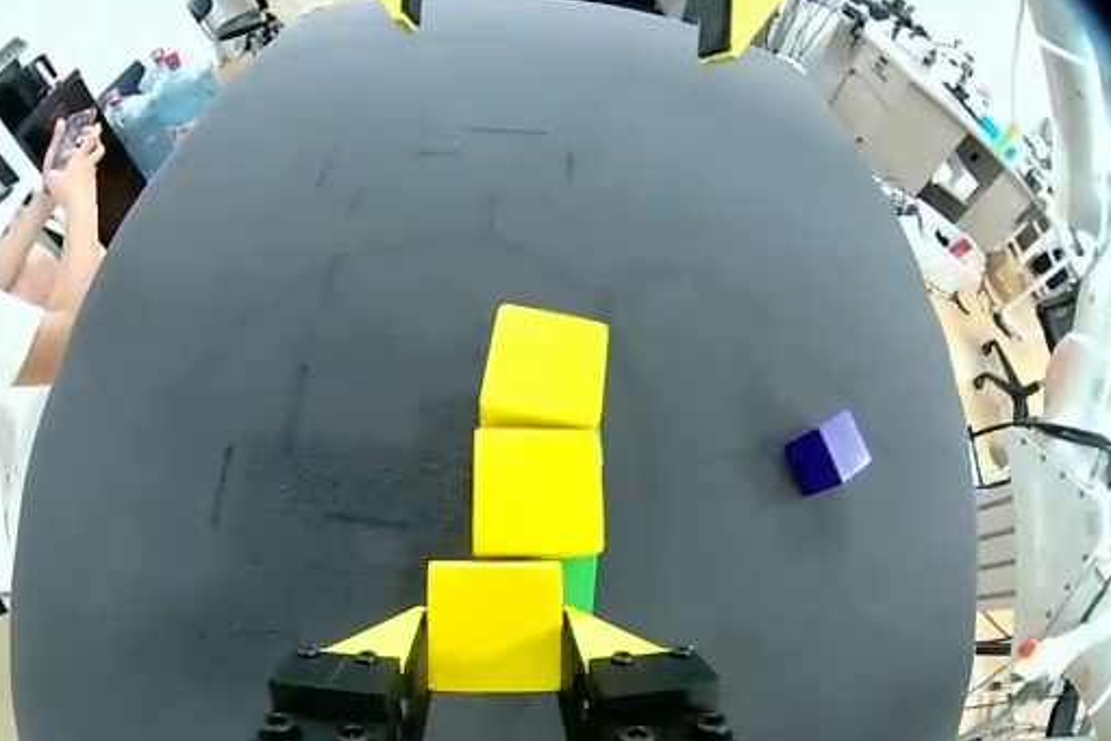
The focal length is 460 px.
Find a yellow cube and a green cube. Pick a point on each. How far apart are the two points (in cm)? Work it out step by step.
Yellow cube: pixel (546, 363), depth ≈ 11.6 cm
Green cube: pixel (581, 570), depth ≈ 11.9 cm
Offset across the image ≈ 5.6 cm
Depth offset = 11.9 - 11.6 = 0.3 cm
Straight-line distance = √(offset across the image² + depth offset²) = √(5.6² + 0.3²) = 5.6 cm
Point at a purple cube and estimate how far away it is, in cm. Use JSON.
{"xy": [827, 453], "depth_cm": 17.3}
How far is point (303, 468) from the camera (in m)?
0.20
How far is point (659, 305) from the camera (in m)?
0.23
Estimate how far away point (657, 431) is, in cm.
20.5
